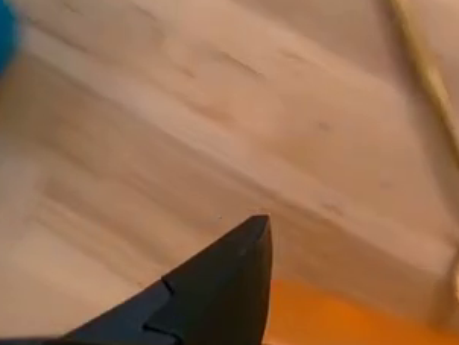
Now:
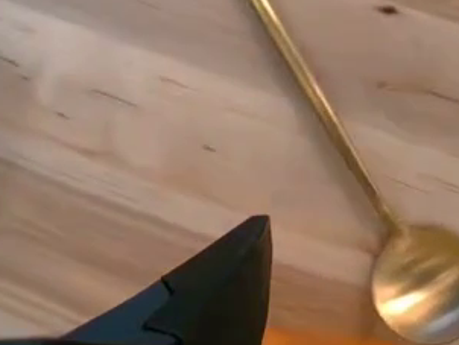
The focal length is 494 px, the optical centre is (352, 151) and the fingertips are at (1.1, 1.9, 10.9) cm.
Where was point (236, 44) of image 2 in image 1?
[363, 33]
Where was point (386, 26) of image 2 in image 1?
out of view
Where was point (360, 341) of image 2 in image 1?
[434, 329]
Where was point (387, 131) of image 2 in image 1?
out of view
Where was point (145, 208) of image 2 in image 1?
[246, 172]
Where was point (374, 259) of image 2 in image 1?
[458, 252]
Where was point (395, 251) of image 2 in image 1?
out of view
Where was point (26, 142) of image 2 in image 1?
[145, 91]
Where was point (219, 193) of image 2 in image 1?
[321, 168]
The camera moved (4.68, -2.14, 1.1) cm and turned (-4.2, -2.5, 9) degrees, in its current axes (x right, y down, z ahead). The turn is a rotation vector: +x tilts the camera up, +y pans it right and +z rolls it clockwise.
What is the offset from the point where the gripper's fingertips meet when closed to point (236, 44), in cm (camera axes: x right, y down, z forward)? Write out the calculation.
Match in image 1: (363, 33)
Lens distortion: small
Without the rotation = (363, 33) rotated by (4.2, 2.5, -9) degrees = (363, -8)
Parallax in x = 363 - 236 = 127 px
Pixels from centre = 363 - 352 = 11 px
Depth = (focal length · move right - pixels from centre · move ahead) / parallax = (494 · 4.68 - 11 · 1.1) / 127 = (2311.92 - 12.1) / 127 = 2299.82 / 127 = 18.1 cm
Right of the camera = (x - centre x) · depth / focal length = (236 - 352) · 18.1 / 494 = -4.3 cm
Down from the camera = (y - centre y) · depth / focal length = (44 - 151) · 18.1 / 494 = -3.9 cm
From the fingertips = (right, down, depth) - fingertips = (-4.3, -3.9, 18.1) - (1.1, 1.9, 10.9) = (-5.4, -5.8, 7.2) cm
Between the fingers? no
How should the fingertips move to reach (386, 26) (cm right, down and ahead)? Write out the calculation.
Match in image 1: out of view, so can't triangulate
Depth ≈ 17.2 cm
Right of the camera = (x - centre x) · depth / focal length = (386 - 352) · 17.2 / 494 = 1.2 cm
Down from the camera = (y - centre y) · depth / focal length = (26 - 151) · 17.2 / 494 = -4.4 cm
From the fingertips = (right, down, depth) - fingertips = (1.2, -4.4, 17.2) - (1.1, 1.9, 10.9) = (0.1, -6.3, 6.3) cm
Between the fingers? no
